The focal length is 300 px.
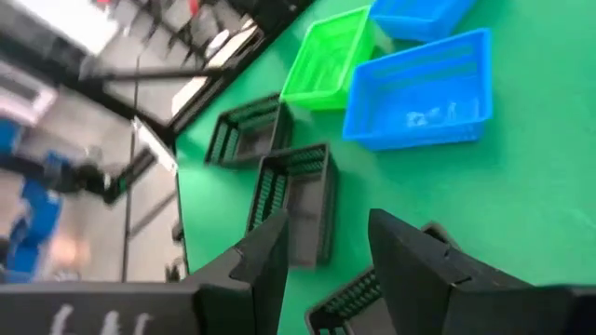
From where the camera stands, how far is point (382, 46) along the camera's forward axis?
0.465 meters

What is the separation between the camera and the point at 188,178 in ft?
2.077

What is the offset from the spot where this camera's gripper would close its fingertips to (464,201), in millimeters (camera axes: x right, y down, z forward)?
(155, 13, 195)

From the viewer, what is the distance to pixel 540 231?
10.17 inches

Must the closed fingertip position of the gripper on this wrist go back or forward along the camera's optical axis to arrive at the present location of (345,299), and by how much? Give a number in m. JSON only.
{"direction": "forward", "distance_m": 0.182}

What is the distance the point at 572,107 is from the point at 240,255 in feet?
1.162

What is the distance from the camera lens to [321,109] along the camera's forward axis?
1.532ft

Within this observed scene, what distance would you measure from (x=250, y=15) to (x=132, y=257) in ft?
7.252

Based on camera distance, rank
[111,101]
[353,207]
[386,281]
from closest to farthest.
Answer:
[386,281], [353,207], [111,101]

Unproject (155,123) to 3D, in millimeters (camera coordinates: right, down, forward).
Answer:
(-341, -111, 714)

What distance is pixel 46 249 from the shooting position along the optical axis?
2.802 m

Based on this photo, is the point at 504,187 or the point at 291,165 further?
the point at 291,165

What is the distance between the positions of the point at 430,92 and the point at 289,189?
0.753ft

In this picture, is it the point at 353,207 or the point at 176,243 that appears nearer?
the point at 353,207

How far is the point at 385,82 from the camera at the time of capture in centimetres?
39.8

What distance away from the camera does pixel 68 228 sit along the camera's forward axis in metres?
3.055

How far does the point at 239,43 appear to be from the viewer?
2.429 ft

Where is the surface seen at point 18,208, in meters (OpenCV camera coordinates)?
(-2.730, 0.375, 2.903)

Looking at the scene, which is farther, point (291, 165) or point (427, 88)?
point (291, 165)

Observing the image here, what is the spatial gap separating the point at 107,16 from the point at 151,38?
313mm

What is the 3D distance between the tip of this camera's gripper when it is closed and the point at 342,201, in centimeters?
28.2

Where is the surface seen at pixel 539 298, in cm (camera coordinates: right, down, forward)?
(3.2, 1.7, 3.9)

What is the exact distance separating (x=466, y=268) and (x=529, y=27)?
402 mm

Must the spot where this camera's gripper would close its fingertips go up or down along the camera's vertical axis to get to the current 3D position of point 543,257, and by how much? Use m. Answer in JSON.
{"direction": "down", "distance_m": 0.054}

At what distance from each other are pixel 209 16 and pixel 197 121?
2.453 metres

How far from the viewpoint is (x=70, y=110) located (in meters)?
4.438

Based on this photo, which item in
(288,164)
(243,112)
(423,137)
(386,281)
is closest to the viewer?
(386,281)
